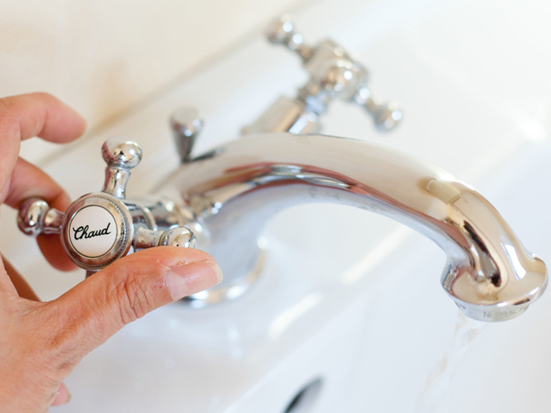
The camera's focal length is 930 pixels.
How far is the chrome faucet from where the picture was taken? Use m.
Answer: 0.312 m
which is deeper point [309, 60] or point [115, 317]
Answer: point [309, 60]
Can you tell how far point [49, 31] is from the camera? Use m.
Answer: 0.355 m
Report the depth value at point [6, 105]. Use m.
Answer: 0.320 m
